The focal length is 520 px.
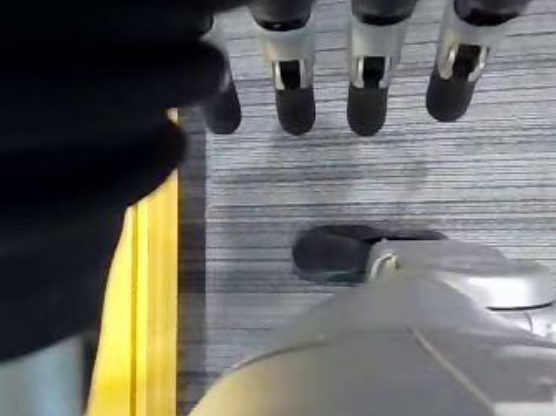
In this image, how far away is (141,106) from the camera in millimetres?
71

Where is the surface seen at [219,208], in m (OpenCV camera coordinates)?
(-0.067, -0.001, 0.614)

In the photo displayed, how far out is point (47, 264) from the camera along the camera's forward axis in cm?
7.0

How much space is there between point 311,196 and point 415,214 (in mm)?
117

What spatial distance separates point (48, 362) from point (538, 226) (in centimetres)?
55.8

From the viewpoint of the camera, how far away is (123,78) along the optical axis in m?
0.066

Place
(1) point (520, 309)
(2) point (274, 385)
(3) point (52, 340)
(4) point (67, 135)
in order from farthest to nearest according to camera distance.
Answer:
(1) point (520, 309) → (2) point (274, 385) → (3) point (52, 340) → (4) point (67, 135)

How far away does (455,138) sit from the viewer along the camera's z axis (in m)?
0.565

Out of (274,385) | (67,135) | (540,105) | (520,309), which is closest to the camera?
(67,135)

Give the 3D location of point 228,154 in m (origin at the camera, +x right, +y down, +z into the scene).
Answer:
(-0.057, -0.062, 0.610)

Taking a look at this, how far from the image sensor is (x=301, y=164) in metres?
0.596

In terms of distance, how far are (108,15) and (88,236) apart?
30 millimetres

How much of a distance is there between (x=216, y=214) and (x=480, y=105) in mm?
318

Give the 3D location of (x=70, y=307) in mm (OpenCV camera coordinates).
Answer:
(-32, 15, 82)

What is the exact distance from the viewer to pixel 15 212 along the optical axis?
63mm

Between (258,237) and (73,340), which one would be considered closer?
(73,340)

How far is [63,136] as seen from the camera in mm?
64

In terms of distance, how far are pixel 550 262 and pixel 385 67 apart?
1.431 feet

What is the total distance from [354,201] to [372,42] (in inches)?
16.53

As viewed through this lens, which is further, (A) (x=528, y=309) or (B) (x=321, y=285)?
(B) (x=321, y=285)

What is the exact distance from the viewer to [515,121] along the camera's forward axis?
55.3 centimetres

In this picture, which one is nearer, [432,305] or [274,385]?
[274,385]

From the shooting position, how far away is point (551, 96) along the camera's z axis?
545mm
